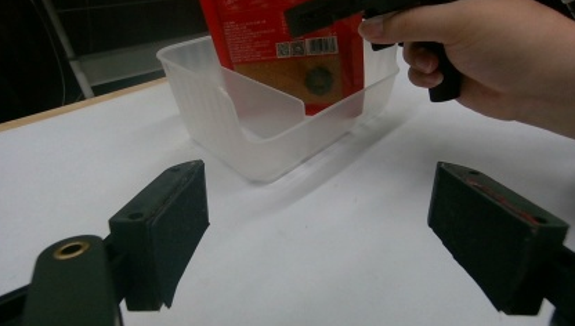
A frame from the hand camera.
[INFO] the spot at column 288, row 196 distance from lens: 10.0 inches.
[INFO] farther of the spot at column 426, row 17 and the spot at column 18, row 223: The spot at column 18, row 223.
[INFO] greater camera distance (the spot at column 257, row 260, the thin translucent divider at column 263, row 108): The thin translucent divider at column 263, row 108.
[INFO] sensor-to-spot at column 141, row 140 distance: 12.9 inches.
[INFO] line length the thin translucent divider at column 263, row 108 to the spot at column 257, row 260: 5.9 inches.
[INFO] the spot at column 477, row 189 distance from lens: 3.1 inches.
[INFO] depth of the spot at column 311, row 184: 10.5 inches.
